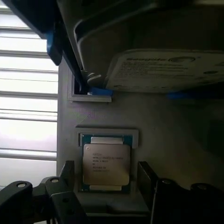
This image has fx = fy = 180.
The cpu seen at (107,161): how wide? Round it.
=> 4 cm or so.
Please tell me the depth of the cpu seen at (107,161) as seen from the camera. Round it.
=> Looks like 16 cm.
